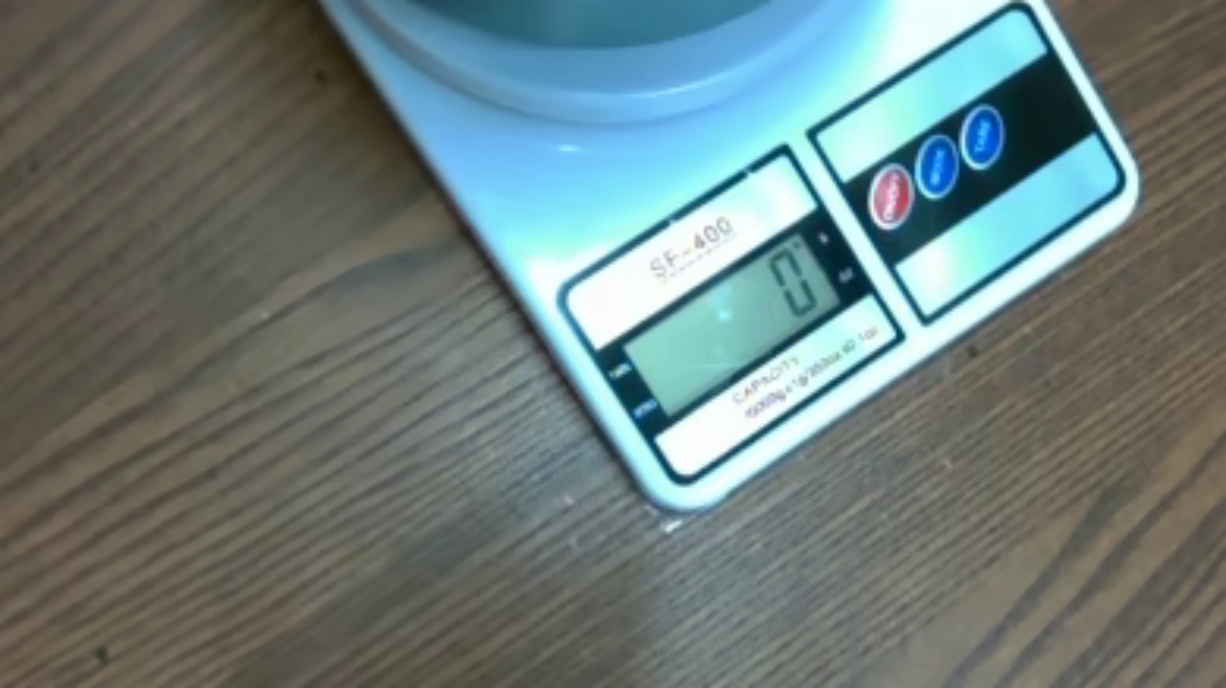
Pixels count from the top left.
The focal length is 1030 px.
### Relative to the scale at x=765, y=196, is the display at x=752, y=312 up or down in the image?
down

### is the display at x=752, y=312 too wide for a gripper opening of 1 centimetre? (yes/no)
yes

